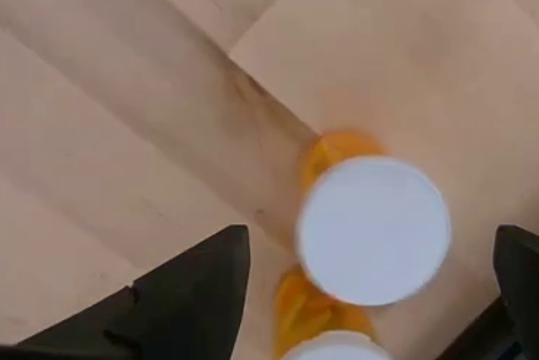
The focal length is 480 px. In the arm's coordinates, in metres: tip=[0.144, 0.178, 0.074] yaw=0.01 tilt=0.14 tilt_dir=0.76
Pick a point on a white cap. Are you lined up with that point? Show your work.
White cap: at (373, 226)
Where the gripper would land: (362, 204)
Offset right in the picture: about 0.004 m
Offset up in the picture: about -0.006 m
Picture right, in the arm's axes = (cos(yaw), sin(yaw)) = (cos(0.01), sin(0.01)) = (1.000, 0.010)
Picture up, in the arm's axes = (-sin(yaw), cos(yaw)) = (-0.010, 1.000)
Move = offset right * picture right + offset up * picture up = 0.004 * (1.000, 0.010) + (-0.006) * (-0.010, 1.000) = (0.004, -0.006) m
Target = tip + move = (0.144, 0.178) + (0.004, -0.006) = (0.148, 0.172) m
Distance to move = sqrt(0.004^2 + (-0.006)^2) = 0.007 m
Lined up (within 0.02 m)? 0.007 < 0.02, so yes
